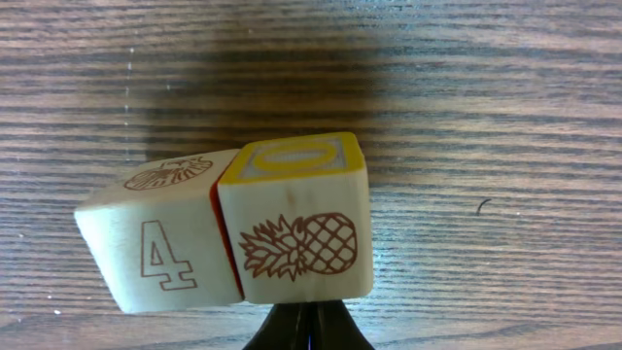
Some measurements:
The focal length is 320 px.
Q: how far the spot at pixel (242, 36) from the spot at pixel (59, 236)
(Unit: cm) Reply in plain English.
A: They're about 8.9 centimetres apart.
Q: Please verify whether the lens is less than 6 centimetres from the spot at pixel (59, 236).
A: no
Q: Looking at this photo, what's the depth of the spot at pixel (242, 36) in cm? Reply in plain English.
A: 7.9 centimetres from the camera.
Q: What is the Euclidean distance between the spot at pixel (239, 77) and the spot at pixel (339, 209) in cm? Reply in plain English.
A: ~4.6 centimetres
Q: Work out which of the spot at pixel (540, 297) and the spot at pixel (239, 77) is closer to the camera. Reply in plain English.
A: Should be the spot at pixel (239, 77).
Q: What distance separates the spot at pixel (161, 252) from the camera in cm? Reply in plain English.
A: The camera is 6.7 centimetres from the spot at pixel (161, 252).
